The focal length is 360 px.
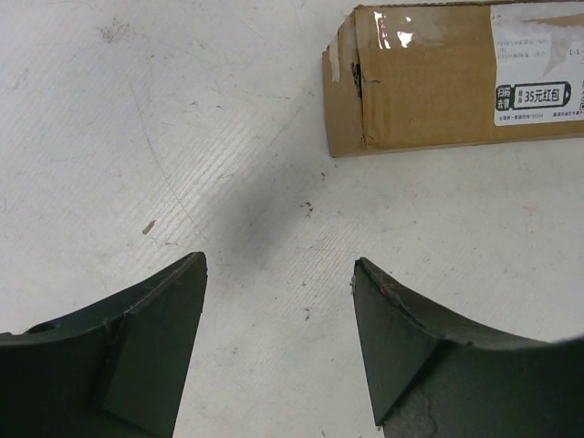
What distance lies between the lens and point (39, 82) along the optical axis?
228 mm

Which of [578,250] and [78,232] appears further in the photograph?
[578,250]

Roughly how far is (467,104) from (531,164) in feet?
0.43

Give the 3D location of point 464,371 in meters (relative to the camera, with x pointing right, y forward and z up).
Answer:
(0.026, 0.052, -0.022)

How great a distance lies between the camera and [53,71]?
22.8cm

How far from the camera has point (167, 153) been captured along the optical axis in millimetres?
243

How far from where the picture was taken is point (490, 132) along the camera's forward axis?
195 mm

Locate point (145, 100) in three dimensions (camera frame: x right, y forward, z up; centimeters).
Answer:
(-9.6, 23.7, 8.1)

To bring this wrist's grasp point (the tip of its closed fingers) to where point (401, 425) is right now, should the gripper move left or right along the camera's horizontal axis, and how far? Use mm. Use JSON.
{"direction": "right", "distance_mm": 31}

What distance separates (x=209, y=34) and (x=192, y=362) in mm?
231

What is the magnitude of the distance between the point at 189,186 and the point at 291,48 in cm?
11.8

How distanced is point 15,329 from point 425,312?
27.8 cm

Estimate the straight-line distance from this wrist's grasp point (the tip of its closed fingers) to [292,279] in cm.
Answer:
11.8

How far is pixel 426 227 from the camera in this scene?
0.27 metres

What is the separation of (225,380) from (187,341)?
0.538 ft

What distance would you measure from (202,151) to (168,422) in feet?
0.58

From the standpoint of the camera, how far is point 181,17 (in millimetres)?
233

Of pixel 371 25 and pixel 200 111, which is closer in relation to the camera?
pixel 371 25

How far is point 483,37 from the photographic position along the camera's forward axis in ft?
0.61

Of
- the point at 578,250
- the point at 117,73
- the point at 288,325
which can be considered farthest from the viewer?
the point at 578,250

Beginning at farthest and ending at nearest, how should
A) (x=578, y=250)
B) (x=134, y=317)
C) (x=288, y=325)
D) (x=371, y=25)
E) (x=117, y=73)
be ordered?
(x=578, y=250) → (x=288, y=325) → (x=117, y=73) → (x=371, y=25) → (x=134, y=317)

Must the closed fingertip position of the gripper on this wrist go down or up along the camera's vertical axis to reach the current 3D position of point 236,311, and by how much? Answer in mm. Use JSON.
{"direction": "down", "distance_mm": 48}

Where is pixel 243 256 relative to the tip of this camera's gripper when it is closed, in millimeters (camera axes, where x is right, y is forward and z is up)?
(-29, 109, -7)

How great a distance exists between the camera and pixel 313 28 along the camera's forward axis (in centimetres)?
24.4

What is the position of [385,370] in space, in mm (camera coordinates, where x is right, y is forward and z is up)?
(25, 95, -39)

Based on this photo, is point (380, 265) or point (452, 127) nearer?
point (452, 127)

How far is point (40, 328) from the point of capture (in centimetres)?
7.3
